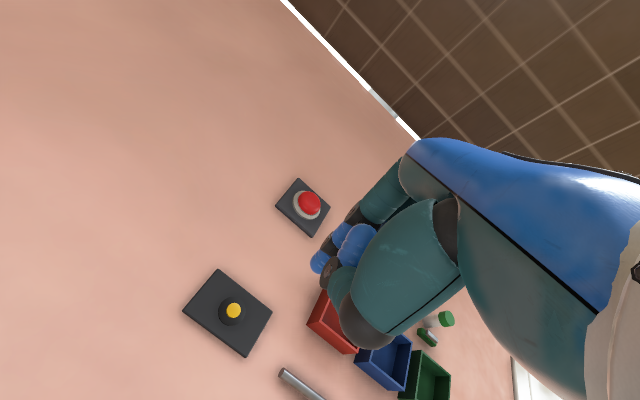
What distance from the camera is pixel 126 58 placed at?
0.406m

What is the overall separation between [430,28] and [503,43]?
0.564 ft

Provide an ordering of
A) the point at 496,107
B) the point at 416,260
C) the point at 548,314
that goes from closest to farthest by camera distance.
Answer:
the point at 548,314, the point at 416,260, the point at 496,107

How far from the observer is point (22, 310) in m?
0.237

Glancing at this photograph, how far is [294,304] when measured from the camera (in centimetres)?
38.0

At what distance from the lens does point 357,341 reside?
0.097m

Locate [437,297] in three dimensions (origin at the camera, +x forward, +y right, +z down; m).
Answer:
(0.083, 0.035, 0.029)

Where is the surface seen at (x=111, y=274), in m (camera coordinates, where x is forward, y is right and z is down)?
(0.282, -0.211, 0.076)

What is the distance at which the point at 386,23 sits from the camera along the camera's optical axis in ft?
2.377

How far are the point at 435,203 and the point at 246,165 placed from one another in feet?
1.270

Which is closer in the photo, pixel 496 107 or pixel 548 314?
pixel 548 314

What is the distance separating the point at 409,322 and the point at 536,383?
0.771m

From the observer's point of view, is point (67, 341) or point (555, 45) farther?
point (555, 45)

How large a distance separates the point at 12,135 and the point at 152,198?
0.141 metres

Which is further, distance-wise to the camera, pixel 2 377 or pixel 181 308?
pixel 181 308

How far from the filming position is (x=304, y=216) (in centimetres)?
44.5

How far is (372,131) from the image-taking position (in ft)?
2.372

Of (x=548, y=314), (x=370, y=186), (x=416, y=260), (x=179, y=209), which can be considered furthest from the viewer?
(x=370, y=186)

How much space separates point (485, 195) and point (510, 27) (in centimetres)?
79.2

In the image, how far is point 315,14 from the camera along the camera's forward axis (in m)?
0.778

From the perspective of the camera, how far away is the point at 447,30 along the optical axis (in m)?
0.683

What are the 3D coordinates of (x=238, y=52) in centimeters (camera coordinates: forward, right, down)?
(55.9, -16.4, -29.6)

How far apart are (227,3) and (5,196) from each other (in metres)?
0.563
